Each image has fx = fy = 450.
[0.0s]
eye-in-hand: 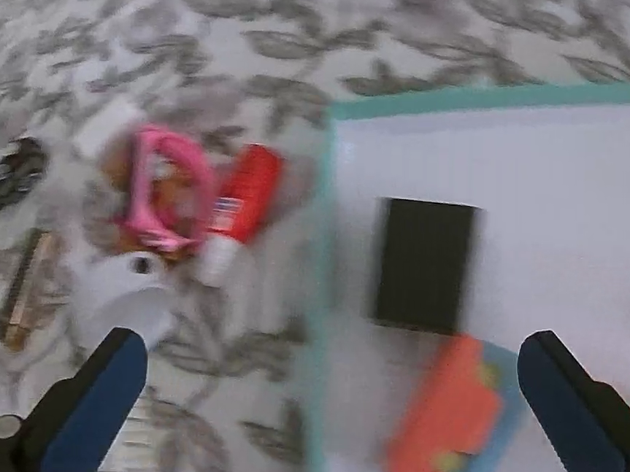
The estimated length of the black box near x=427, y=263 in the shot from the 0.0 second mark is 5.2 centimetres.
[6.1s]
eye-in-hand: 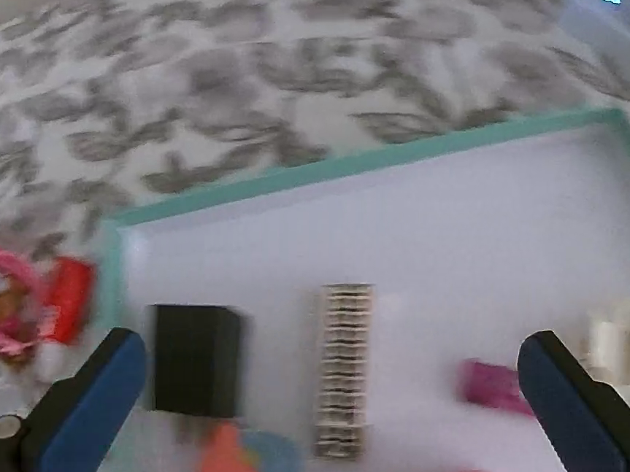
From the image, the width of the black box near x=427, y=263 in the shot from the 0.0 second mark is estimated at 3.6 centimetres.
